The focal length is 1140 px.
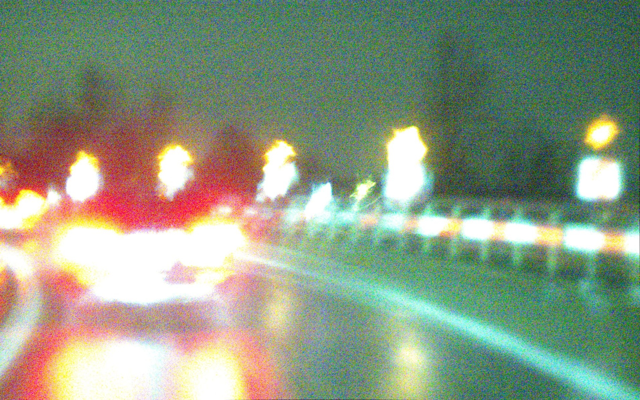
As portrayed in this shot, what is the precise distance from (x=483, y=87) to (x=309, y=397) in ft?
54.0

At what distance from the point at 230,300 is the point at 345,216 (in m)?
17.5

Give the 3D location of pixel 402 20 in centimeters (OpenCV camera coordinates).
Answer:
(181, -372, 2441)

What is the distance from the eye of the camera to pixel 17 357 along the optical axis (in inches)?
422

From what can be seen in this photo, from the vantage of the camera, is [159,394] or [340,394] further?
[159,394]

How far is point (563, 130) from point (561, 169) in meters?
0.60

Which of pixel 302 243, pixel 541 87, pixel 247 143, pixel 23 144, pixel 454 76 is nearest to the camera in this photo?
pixel 541 87

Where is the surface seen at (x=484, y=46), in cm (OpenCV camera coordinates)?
(354, -315, 2424)

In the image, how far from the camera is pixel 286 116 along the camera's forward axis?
1255 inches

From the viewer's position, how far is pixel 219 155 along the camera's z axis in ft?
129

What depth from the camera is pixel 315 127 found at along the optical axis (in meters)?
31.9

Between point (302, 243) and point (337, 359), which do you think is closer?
point (337, 359)

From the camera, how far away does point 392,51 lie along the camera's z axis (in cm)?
2440

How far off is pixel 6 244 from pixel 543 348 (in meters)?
20.7

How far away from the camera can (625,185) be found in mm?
16828

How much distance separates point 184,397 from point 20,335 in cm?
413

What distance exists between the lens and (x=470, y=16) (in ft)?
79.5

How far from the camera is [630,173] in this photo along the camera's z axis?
16773mm

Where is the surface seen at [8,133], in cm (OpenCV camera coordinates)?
(-1406, -282, 5197)

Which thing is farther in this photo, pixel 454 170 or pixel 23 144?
pixel 23 144

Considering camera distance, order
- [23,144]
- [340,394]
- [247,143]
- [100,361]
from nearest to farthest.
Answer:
[340,394]
[100,361]
[247,143]
[23,144]

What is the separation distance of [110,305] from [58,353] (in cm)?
69

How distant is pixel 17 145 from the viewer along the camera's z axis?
51982 millimetres
